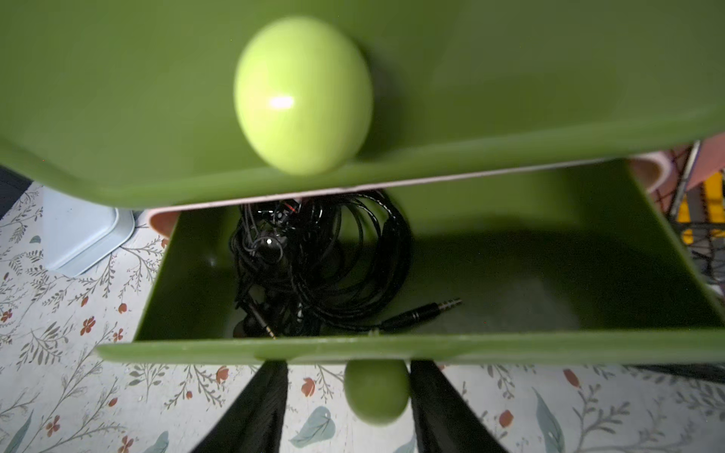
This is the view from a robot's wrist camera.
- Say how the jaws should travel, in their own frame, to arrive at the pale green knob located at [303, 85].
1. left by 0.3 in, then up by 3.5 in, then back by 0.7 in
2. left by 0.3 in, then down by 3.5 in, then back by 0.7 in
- 1
